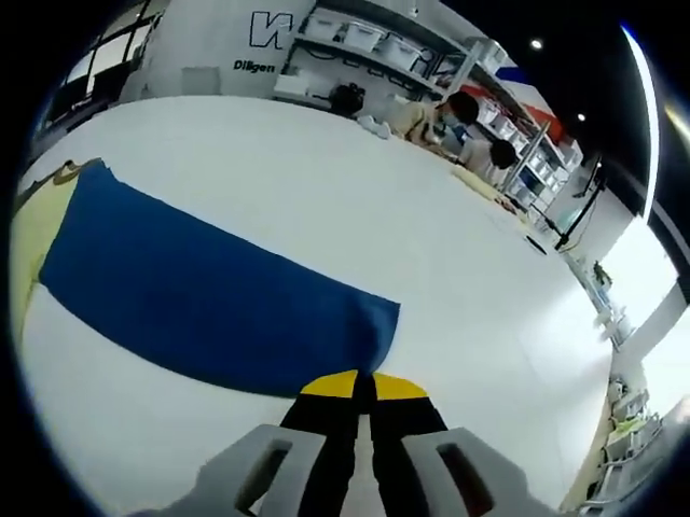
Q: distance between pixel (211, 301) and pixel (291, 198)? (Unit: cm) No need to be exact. I'd say 14 cm.
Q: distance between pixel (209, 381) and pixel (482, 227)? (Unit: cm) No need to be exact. I'd say 49 cm.
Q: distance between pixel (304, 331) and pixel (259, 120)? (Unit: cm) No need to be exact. I'd say 50 cm.
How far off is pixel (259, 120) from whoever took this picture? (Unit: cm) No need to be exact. 40 cm from the camera.
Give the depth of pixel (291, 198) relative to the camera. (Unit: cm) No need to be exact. That's 22 cm.
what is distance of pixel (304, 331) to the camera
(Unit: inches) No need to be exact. Around 5 in.
